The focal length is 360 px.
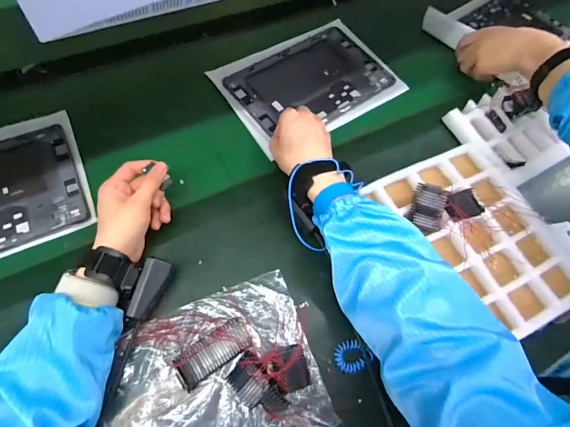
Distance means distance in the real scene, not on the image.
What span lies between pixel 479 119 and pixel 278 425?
0.528m

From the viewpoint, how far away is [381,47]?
2.216 ft

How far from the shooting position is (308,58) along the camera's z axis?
63.2 cm

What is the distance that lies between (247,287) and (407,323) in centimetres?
19.6

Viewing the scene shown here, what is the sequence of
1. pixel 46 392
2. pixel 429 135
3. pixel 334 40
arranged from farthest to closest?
pixel 334 40, pixel 429 135, pixel 46 392

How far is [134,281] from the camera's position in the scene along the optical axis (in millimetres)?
392

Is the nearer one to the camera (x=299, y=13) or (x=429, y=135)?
(x=429, y=135)

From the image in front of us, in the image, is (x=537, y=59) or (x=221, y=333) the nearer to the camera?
(x=221, y=333)

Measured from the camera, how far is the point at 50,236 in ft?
1.463

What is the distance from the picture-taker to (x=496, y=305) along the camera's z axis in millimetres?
444

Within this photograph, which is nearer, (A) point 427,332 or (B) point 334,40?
(A) point 427,332

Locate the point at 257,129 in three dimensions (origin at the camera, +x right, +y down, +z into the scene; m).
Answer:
(-0.043, -0.132, 0.555)

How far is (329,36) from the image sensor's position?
0.658 m

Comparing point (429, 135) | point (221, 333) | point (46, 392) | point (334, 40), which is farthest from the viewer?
point (334, 40)

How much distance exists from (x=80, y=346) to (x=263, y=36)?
58.5 centimetres

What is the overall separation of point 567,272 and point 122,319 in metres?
0.558

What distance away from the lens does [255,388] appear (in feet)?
1.233

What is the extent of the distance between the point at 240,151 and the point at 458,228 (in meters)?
0.328

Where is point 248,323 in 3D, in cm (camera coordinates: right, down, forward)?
(-4.4, 13.3, 42.7)

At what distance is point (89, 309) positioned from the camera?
13.56 inches

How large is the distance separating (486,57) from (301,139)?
0.361m

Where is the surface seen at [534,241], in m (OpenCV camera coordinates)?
(0.336, 0.038, 0.478)

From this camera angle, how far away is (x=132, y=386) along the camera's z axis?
1.255ft
